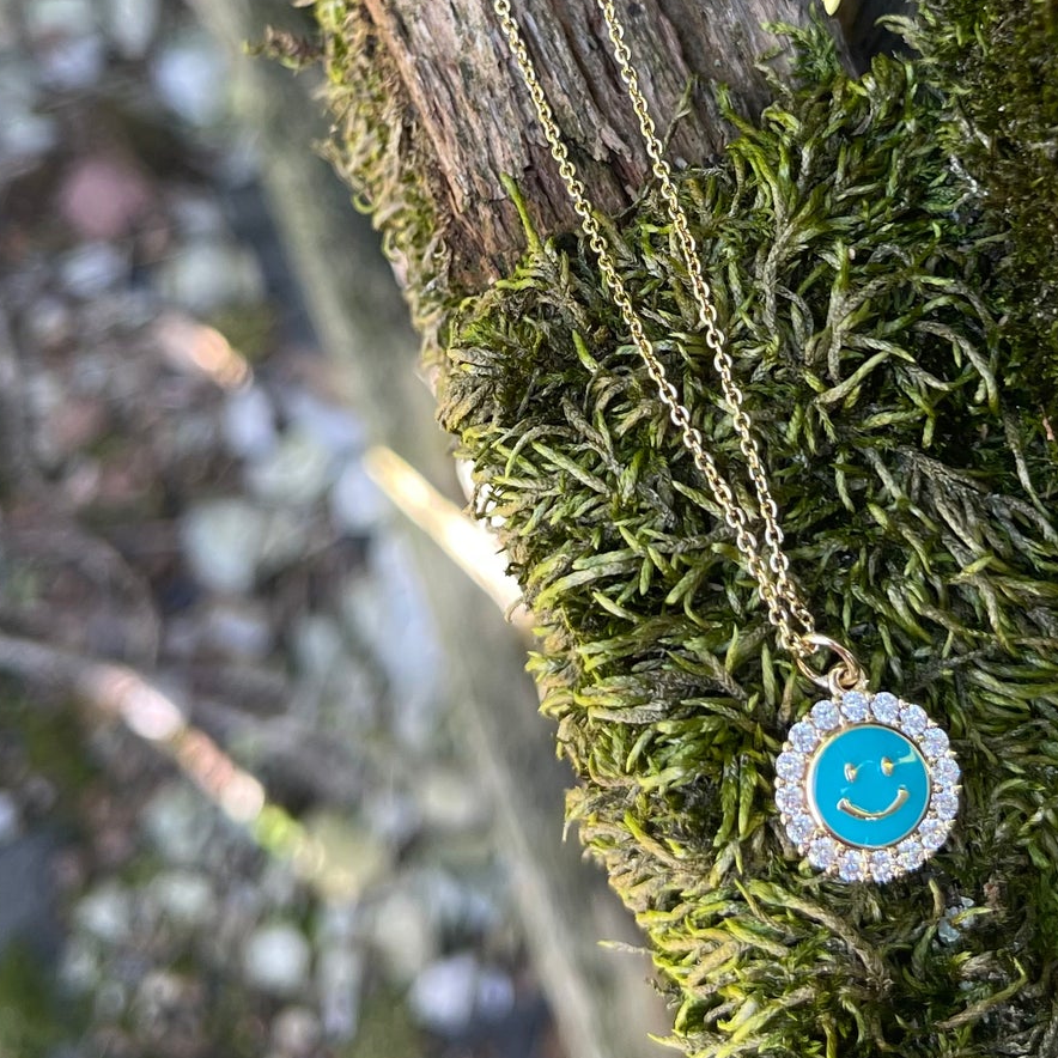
### From where this photo was taken, how far away is the halo of clear stones?
[1] 11.0 centimetres
[2] 7.1 centimetres
[1] 11.0 centimetres

### Now find how far the pendant @ (867, 788) is from point (825, 583).
[1] 1.4 centimetres
[2] 2.4 centimetres
[1] 1.4 centimetres

### Depth of the pendant @ (867, 788) from the viewer?
[1] 39.9 centimetres
[2] 10.7 centimetres
[3] 20.7 centimetres
[2] 10.7 centimetres

### distance camera point (851, 649)
[1] 11.3 centimetres
[2] 22.4 centimetres
[3] 5.7 centimetres
[1] 11.3 centimetres

### what is distance of point (960, 384) to the camera
[1] 11.5 centimetres
[2] 17.1 centimetres
[3] 7.8 centimetres
[1] 11.5 centimetres

